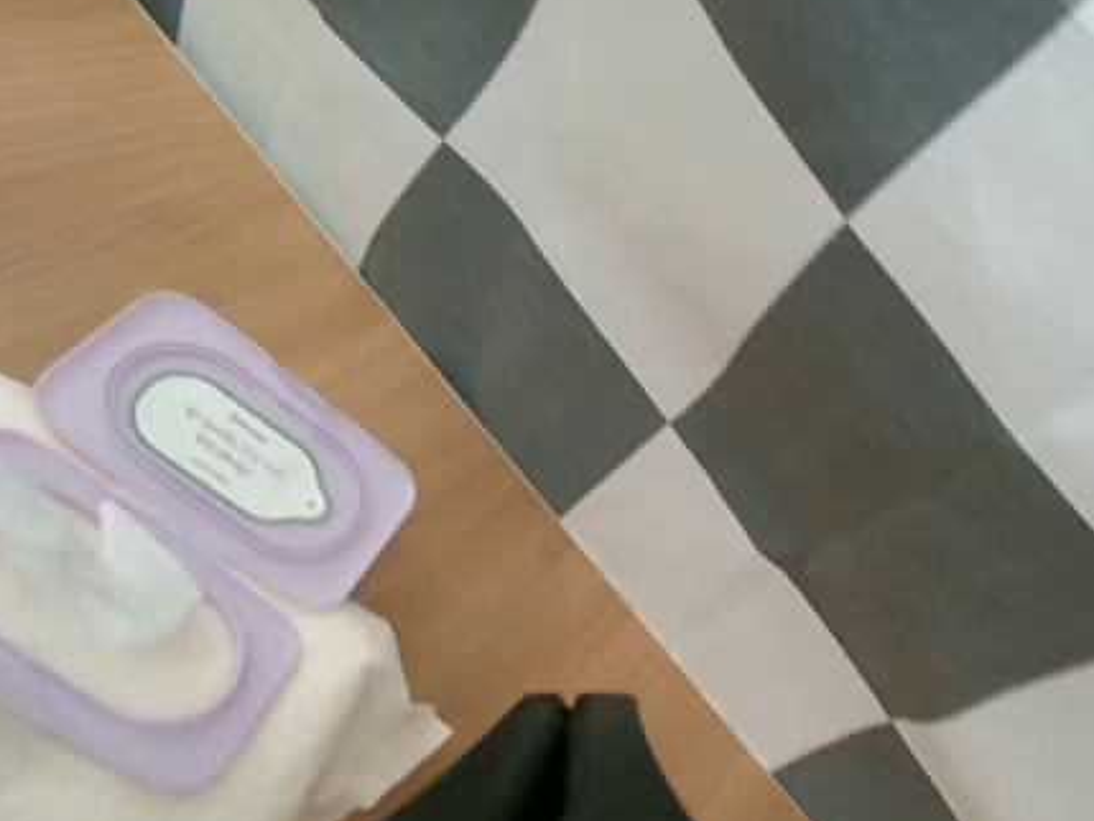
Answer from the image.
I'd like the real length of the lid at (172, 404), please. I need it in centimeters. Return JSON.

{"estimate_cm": 11.1}

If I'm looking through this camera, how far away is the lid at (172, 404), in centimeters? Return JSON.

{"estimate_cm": 31.6}

